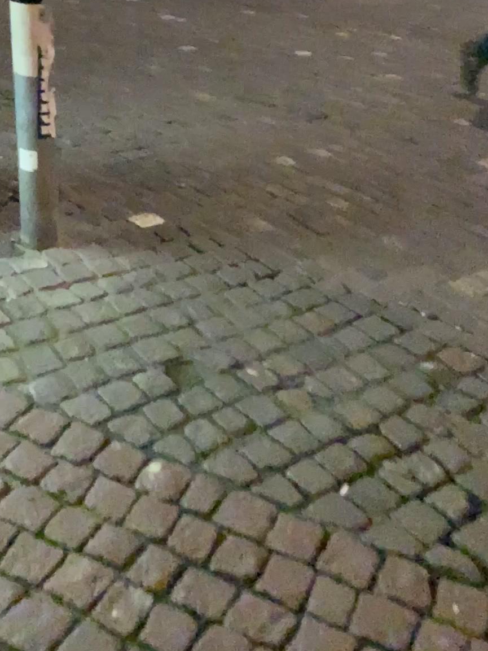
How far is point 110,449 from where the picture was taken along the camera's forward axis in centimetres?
193

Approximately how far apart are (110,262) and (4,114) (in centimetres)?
147

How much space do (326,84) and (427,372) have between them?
2653 millimetres

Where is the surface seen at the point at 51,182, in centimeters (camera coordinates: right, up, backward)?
(-66, 49, -303)

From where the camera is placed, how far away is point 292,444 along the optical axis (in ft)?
6.65

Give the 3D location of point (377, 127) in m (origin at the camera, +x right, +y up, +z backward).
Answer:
(0.62, 0.92, -4.12)

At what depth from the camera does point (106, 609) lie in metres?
1.56

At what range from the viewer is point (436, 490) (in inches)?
77.1

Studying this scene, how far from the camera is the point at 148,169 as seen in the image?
337 centimetres

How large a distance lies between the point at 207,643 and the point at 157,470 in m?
0.44

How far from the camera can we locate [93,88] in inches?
165

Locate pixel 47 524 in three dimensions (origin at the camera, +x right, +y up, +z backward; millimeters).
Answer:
(-376, -380, -1710)

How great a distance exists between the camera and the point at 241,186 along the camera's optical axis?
10.9 ft

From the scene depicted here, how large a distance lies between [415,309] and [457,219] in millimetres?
744

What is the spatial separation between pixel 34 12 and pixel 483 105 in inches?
114

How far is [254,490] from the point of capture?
6.15 feet

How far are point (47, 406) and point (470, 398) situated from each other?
1051 millimetres

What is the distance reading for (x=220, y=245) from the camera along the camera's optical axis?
287 cm
